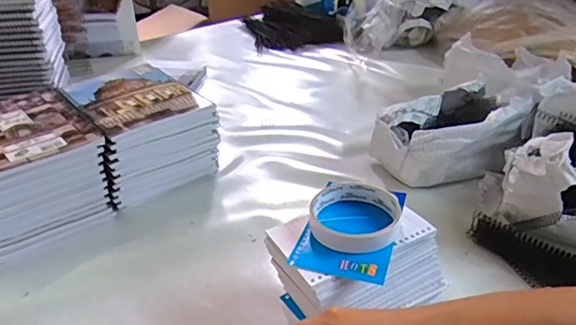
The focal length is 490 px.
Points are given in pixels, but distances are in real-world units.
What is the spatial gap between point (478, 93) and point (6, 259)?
26.73 inches

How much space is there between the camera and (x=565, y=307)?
0.30 metres

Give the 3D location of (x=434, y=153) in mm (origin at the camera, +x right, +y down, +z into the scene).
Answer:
(192, -12, 642)

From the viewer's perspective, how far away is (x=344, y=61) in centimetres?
111.5

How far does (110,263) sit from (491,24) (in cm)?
88.4

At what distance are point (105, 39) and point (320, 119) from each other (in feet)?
1.96

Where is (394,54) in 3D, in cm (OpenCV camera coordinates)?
(25.2, -25.5, 115.5)

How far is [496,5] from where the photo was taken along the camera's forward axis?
1056 millimetres

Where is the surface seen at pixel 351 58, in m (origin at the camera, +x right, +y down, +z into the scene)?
(0.145, -0.236, 1.112)

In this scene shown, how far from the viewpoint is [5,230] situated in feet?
1.86

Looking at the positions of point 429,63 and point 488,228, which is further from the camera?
point 429,63

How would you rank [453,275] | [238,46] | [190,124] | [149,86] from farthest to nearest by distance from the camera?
1. [238,46]
2. [149,86]
3. [190,124]
4. [453,275]

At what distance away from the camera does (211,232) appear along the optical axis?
2.014ft

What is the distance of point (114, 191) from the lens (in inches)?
25.30

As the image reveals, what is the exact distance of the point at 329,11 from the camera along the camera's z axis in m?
1.32

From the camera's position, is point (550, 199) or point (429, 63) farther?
point (429, 63)

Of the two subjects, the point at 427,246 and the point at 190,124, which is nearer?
the point at 427,246

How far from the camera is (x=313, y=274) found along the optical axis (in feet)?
1.29

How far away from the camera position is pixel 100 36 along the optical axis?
3.779 ft

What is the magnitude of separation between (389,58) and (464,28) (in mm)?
177

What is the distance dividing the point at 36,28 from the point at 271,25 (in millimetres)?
634

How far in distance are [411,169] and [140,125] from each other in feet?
1.19

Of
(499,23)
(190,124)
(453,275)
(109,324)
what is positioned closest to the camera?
(109,324)
